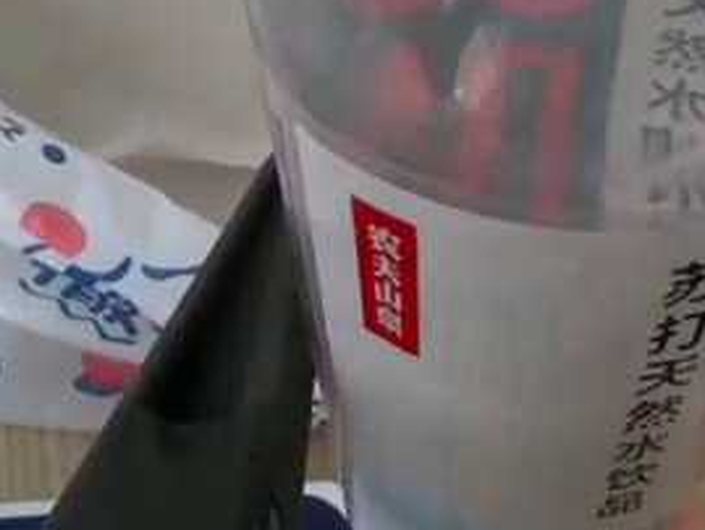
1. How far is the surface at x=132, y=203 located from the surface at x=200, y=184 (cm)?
9.9 centimeters
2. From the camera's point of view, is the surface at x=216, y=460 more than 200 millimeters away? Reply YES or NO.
NO
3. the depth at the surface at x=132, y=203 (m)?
0.210 meters
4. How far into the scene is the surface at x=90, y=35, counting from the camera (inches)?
12.5 inches
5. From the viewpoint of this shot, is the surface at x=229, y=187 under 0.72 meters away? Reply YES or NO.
YES
